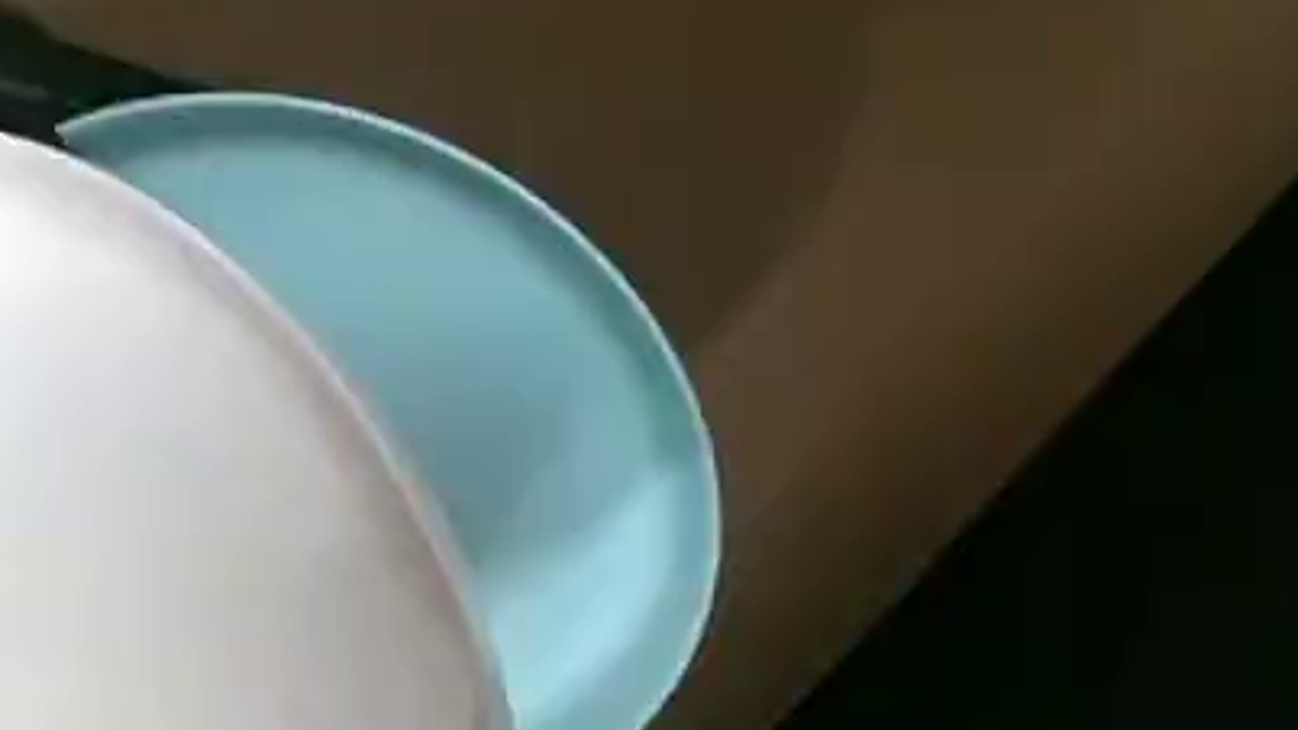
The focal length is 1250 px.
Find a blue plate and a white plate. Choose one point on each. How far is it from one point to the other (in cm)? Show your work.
Blue plate: at (508, 440), depth ≈ 28.0 cm
White plate: at (4, 605), depth ≈ 18.2 cm
Gap across the image ≈ 7.0 cm
Depth gap = 28.0 - 18.2 = 9.8 cm
Distance = √(gap across the image² + depth gap²) = √(7.0² + 9.8²) = 12.0 cm
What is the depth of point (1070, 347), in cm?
57.3
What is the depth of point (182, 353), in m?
0.161
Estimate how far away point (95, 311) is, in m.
0.164
